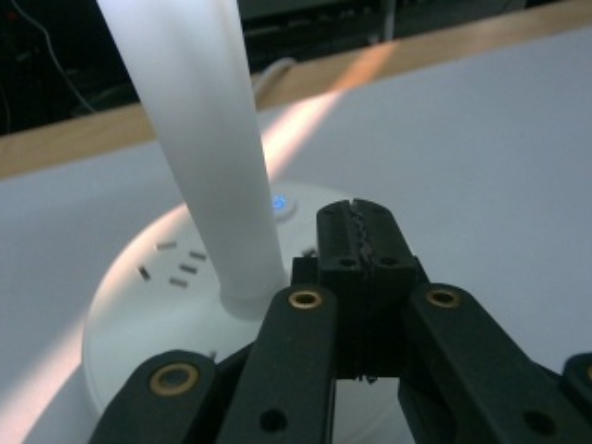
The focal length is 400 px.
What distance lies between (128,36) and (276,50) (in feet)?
6.117

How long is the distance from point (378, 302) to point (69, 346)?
14.2 centimetres

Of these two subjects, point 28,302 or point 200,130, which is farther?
point 28,302

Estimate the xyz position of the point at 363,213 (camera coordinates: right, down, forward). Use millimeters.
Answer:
(17, -2, 98)

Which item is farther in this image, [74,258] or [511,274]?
[74,258]

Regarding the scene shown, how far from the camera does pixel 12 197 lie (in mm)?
238

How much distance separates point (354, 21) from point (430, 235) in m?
1.974

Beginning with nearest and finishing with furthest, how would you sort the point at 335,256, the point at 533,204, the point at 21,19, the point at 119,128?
the point at 335,256, the point at 533,204, the point at 119,128, the point at 21,19

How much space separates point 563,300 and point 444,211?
6.4 centimetres

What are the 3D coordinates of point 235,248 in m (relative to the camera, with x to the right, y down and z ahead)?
(-0.016, 0.007, 0.111)

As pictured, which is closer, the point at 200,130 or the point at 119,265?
the point at 200,130

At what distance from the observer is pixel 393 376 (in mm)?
81

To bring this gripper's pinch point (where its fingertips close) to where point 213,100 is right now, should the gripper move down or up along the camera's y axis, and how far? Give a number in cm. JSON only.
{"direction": "up", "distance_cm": 3.1}

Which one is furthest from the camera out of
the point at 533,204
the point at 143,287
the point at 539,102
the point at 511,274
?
the point at 539,102

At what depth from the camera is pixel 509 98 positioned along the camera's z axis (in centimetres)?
26.2

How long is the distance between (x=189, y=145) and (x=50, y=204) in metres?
0.183

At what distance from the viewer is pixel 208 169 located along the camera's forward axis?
91 millimetres

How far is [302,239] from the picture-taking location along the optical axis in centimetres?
15.2

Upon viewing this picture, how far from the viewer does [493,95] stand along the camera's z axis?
0.267 metres

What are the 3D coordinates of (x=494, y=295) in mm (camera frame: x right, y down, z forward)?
(82, 30, 161)

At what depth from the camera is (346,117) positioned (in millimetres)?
264

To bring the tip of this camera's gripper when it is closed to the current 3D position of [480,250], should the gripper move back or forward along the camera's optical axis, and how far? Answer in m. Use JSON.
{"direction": "forward", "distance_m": 0.064}

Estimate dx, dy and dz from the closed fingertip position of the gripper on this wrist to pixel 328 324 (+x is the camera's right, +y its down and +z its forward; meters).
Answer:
(-0.009, 0.009, -0.047)

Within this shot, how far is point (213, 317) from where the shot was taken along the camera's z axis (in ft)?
0.430

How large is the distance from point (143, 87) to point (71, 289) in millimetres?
141

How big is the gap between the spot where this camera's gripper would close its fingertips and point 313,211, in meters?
0.051

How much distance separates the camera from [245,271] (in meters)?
0.118
